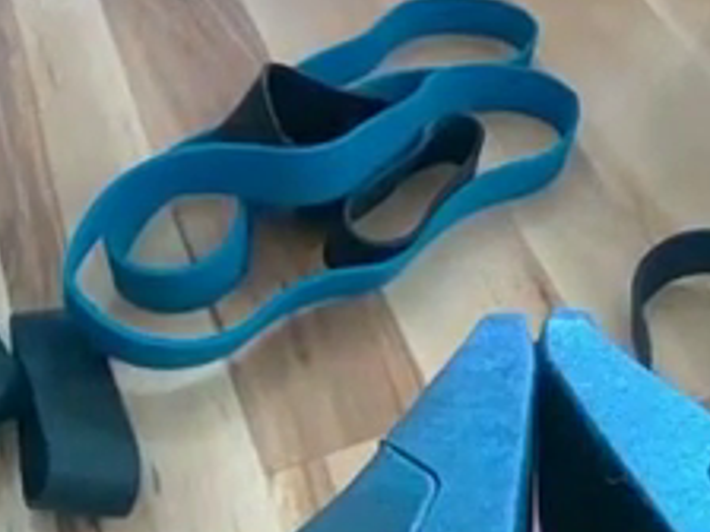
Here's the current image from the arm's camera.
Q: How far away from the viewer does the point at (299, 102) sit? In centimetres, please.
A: roughly 26.2 centimetres
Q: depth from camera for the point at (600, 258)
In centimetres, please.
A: roughly 27.7 centimetres
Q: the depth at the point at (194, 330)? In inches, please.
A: roughly 10.0 inches
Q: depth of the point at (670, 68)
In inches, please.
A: roughly 12.9 inches
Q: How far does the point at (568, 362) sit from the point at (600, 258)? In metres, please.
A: roughly 0.194 metres
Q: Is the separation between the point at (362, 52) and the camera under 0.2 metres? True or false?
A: false
